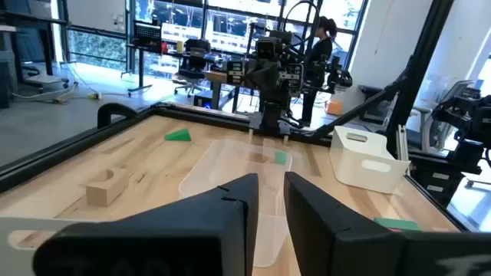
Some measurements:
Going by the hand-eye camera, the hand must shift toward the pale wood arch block down.
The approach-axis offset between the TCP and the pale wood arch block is 21.1 centimetres.
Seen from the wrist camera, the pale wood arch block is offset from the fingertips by 21.0 centimetres to the left.
